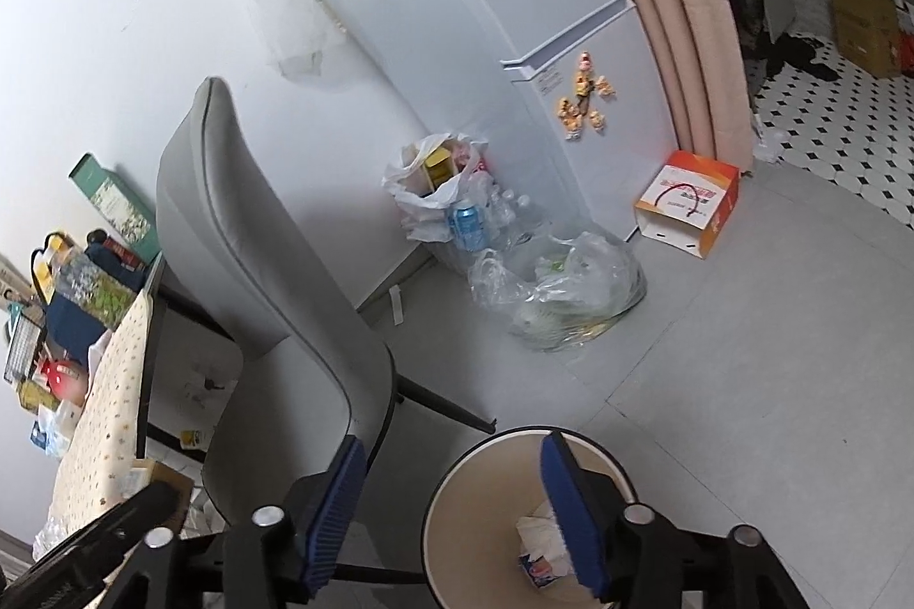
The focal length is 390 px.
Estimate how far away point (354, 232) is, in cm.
116.1
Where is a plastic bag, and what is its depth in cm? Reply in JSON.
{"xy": [562, 285], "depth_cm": 77.6}
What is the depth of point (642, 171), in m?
0.858
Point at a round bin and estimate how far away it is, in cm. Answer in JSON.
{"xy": [480, 585], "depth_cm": 43.6}
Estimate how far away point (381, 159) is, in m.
1.078
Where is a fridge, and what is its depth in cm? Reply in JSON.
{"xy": [477, 5], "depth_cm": 48.0}
